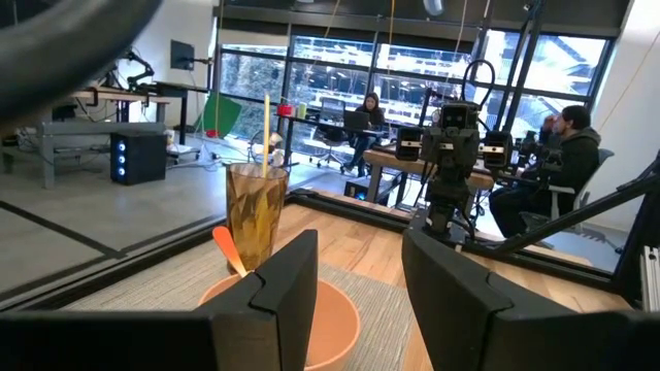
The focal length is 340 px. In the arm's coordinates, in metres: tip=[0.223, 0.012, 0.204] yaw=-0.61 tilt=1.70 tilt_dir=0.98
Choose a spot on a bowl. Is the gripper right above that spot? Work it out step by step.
Bowl: pixel (330, 315)
Where the gripper would land: below the image
Gap right in the image ≈ 0.009 m
Gap up in the image ≈ 0.199 m
Image right, in the arm's axes = (cos(yaw), sin(yaw)) = (cos(-0.61), sin(-0.61)) = (0.820, -0.573)
Image up, in the arm's axes = (-sin(yaw), cos(yaw)) = (0.573, 0.820)
Move = gap right * image right + gap up * image up = 0.009 * (0.820, -0.573) + 0.199 * (0.573, 0.820) = (0.121, 0.158) m
New position = tip + move = (0.223, 0.012) + (0.121, 0.158) = (0.344, 0.170) m
Length of the move = sqrt(0.121^2 + 0.158^2) = 0.199 m
Lined up (within 0.02 m)? 0.199 >= 0.02, so no
